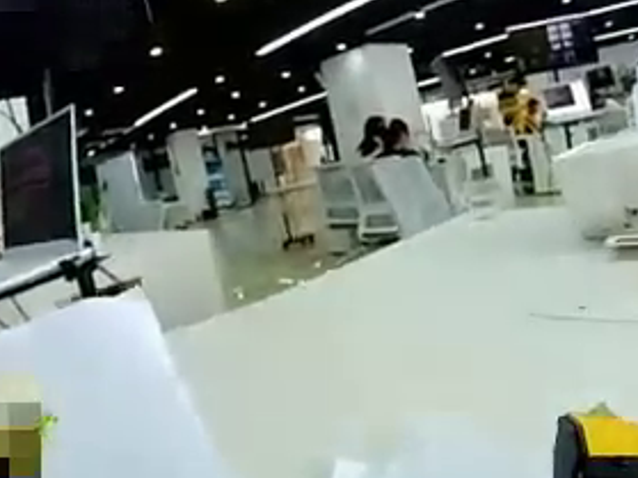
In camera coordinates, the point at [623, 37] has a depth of 475.2 cm.
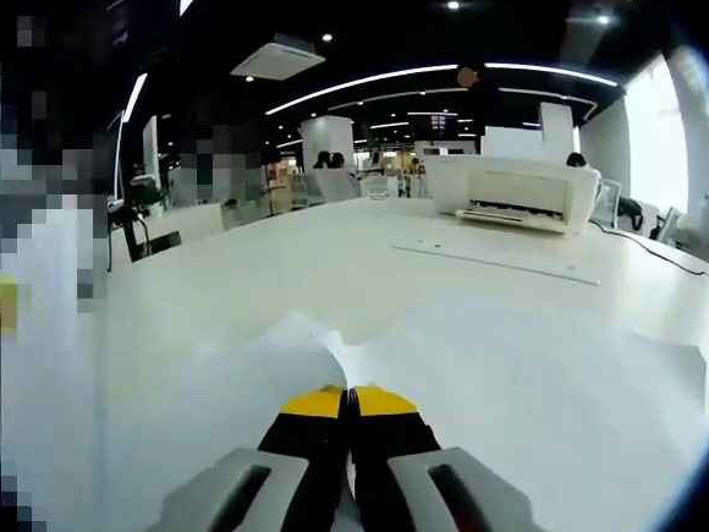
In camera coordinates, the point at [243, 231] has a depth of 56.5 cm.
